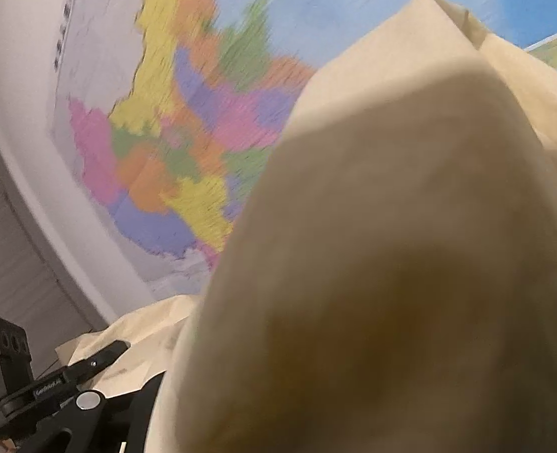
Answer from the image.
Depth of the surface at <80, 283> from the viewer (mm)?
1198 millimetres

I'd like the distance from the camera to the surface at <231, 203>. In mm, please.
368 millimetres

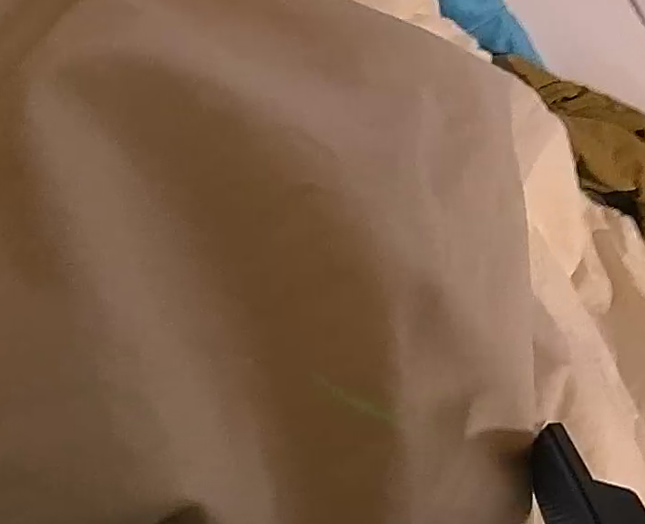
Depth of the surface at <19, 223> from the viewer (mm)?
70 millimetres

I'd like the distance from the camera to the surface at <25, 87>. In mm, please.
79 millimetres

